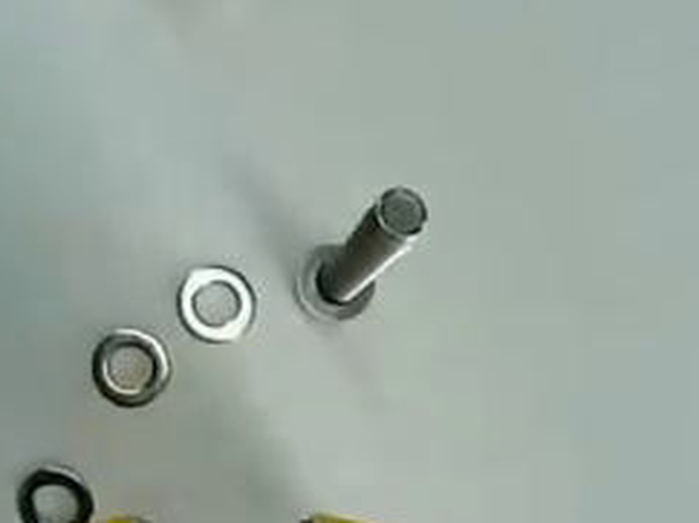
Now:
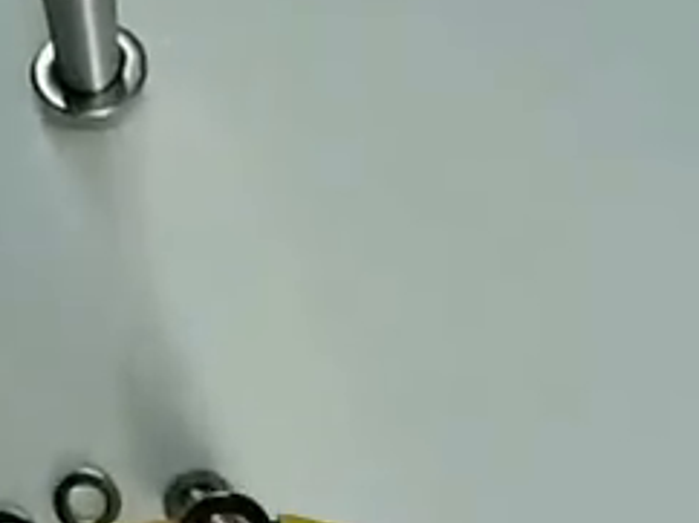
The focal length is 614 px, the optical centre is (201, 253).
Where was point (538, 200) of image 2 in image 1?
out of view
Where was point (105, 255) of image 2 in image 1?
[194, 58]
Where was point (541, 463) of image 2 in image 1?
[661, 225]
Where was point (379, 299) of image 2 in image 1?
[471, 72]
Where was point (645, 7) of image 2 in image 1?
out of view
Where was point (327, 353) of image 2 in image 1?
[436, 124]
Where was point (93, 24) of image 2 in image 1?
out of view
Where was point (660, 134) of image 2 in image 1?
out of view
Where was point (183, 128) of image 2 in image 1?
out of view
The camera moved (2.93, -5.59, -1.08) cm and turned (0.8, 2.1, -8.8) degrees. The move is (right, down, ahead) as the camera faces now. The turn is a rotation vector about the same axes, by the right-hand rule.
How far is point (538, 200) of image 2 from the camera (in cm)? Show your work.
Same point in image 1: out of view, so can't triangulate
Depth by eye ≈ 20.4 cm
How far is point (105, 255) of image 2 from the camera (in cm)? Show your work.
Same point in image 1: (194, 58)
Lens distortion: too large to triangulate
Depth by eye ≈ 18.5 cm
